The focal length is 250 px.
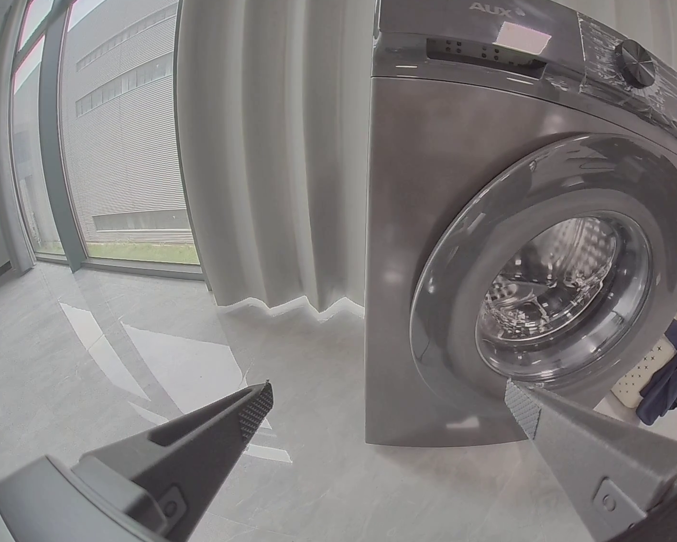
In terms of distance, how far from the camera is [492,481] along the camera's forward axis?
410 mm

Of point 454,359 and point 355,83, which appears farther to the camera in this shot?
point 355,83

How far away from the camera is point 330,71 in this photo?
60.4 centimetres

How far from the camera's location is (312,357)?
0.829m

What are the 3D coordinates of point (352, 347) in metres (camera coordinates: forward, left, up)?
(0.861, -0.043, -0.269)

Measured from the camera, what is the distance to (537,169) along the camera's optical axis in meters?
0.178

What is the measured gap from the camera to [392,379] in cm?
39.3

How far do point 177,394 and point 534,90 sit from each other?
41.49 inches

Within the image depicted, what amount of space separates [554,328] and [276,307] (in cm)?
98.8

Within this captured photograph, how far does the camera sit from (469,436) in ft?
1.537

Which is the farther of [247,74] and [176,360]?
[176,360]

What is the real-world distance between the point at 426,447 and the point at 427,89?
0.705 meters

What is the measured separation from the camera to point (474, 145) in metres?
0.205

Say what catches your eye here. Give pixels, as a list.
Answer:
- large window [107,104]

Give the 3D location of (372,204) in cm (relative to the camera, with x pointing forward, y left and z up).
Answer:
(26.3, -3.6, 7.1)

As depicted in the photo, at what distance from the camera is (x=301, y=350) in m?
0.860

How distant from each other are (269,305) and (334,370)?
398mm

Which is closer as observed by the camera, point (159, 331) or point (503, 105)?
point (503, 105)
